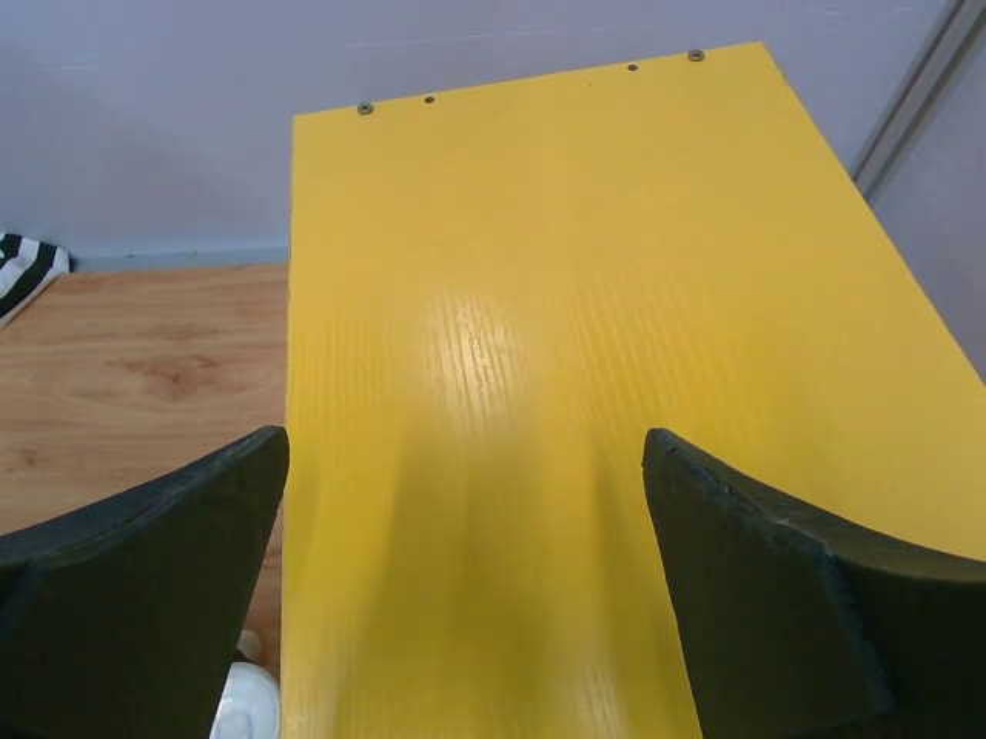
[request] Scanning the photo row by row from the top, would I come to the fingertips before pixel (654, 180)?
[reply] no
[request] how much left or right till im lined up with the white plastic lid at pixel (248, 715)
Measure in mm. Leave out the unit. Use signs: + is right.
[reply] -134
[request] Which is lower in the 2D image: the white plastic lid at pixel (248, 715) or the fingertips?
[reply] the white plastic lid at pixel (248, 715)
